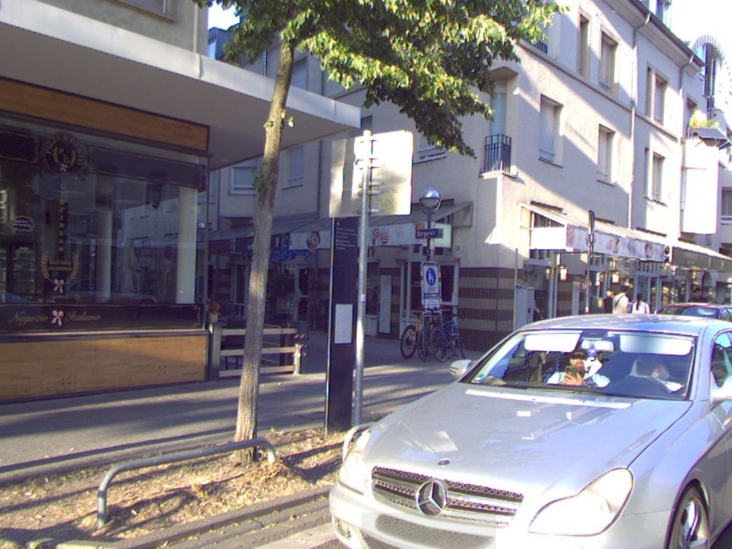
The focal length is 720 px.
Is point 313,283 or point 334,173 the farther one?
point 313,283

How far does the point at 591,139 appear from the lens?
21.5m

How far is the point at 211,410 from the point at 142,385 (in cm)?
164

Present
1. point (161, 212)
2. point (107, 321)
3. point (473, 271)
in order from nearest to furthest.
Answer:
point (107, 321) → point (473, 271) → point (161, 212)

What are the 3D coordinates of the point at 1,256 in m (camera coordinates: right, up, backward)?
(-8.69, 0.42, -16.78)

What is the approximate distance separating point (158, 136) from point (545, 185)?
39.8 feet

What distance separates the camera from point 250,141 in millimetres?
11994

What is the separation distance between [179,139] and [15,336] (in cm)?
344

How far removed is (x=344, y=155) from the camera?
7.23 meters

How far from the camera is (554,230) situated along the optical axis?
60.3 ft

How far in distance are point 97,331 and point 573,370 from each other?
616 cm

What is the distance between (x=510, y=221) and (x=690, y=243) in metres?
10.3

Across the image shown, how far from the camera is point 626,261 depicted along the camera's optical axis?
78.6ft

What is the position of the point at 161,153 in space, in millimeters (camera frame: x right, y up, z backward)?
(-3067, 1731, -10670)

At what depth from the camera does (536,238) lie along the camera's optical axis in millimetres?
18655

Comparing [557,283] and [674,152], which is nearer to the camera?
[557,283]

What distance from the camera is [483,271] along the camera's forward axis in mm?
17926

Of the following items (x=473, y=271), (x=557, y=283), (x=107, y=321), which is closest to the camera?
(x=107, y=321)

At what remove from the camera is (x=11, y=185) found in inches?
688

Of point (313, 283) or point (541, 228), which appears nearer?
point (541, 228)

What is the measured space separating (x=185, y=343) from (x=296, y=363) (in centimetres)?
237

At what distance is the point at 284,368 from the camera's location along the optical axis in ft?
38.5

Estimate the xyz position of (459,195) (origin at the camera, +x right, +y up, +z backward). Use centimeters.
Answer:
(238, 195, -1869)
